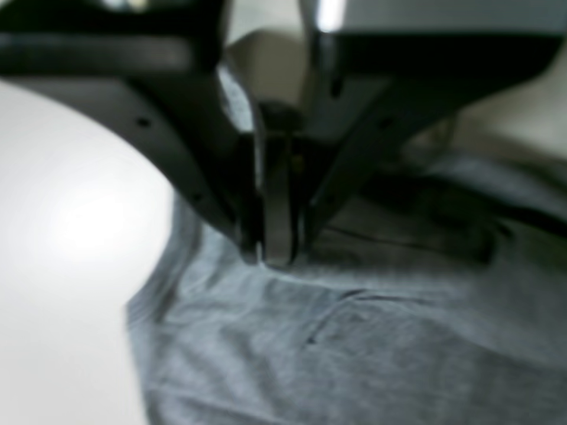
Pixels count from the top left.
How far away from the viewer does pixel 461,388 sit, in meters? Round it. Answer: 0.22m
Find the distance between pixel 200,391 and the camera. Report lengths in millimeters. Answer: 236mm
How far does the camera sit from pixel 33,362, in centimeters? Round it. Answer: 26cm
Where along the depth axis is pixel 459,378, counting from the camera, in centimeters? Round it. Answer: 22cm
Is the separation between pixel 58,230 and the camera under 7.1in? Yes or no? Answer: No
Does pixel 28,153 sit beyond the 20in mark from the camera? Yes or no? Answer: No
